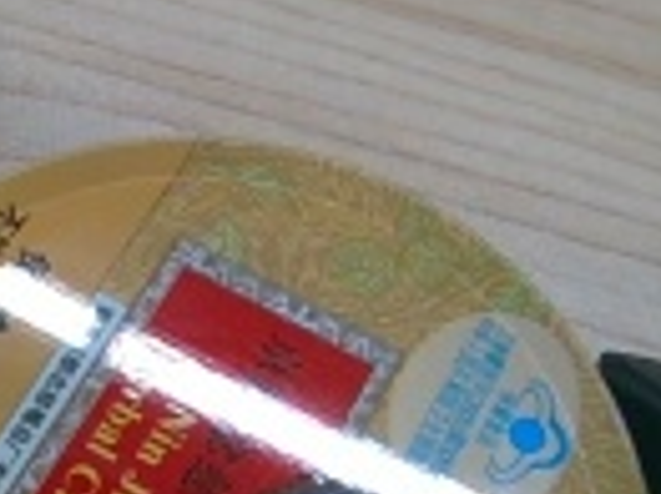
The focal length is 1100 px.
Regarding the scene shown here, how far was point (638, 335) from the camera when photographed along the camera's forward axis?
0.127 meters

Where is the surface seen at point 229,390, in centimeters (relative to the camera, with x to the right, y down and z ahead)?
(-0.7, 1.0, 7.6)

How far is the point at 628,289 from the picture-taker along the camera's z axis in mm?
129

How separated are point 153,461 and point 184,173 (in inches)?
0.91

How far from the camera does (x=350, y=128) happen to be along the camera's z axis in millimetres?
134

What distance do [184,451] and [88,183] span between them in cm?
2.2

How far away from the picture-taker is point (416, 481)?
7.6 cm

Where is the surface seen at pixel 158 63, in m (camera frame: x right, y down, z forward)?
(-0.021, -0.022, 0.134)

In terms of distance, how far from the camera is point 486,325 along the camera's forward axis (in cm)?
8.3

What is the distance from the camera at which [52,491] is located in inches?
2.73

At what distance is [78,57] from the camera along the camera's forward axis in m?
0.132

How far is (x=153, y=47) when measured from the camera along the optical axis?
0.441 feet

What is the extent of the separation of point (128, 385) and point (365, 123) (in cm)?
6.7

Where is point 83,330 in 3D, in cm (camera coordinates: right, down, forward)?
(-1.7, 0.6, 7.6)

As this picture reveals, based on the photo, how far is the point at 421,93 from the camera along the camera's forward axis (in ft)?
0.452
